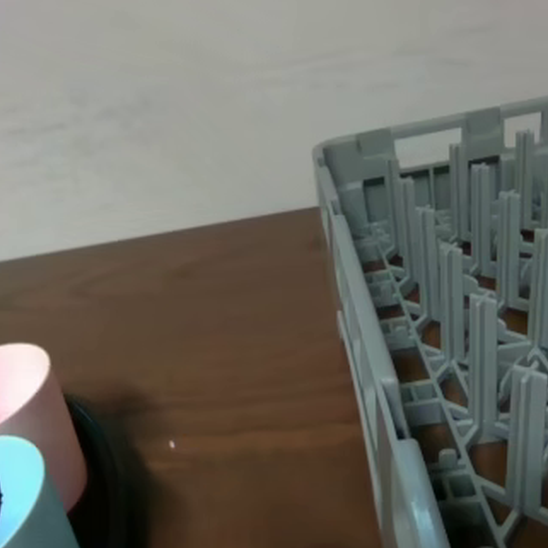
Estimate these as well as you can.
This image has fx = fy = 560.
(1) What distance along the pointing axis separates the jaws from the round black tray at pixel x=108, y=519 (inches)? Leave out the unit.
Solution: 5
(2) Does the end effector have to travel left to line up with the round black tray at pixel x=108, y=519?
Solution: yes
